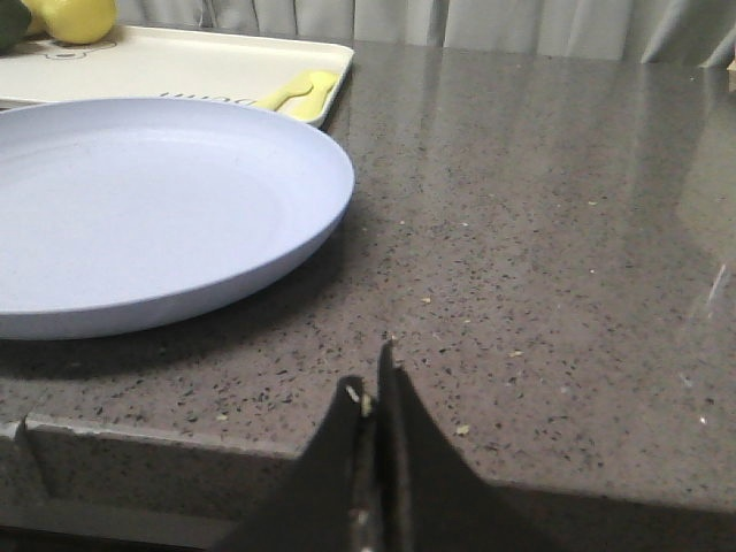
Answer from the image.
[request] Which has the larger depth value, the point at (x=84, y=344) or the point at (x=654, y=303)?
[reply] The point at (x=654, y=303)
[request] depth of the point at (x=340, y=225) relative to the point at (x=691, y=507), how much more
In inches, please.
[reply] 5.2 inches
[request] Roughly how far is the point at (x=84, y=344) from the point at (x=340, y=225) in the actual scene (inches)?
[reply] 5.4 inches
[request] Find how much deeper the point at (x=657, y=150) is than the point at (x=462, y=374) in this image. In inches, please.
[reply] 8.6 inches
[request] How far away does the point at (x=713, y=378) sit from the point where this was shot (inches)?
[reply] 8.4 inches
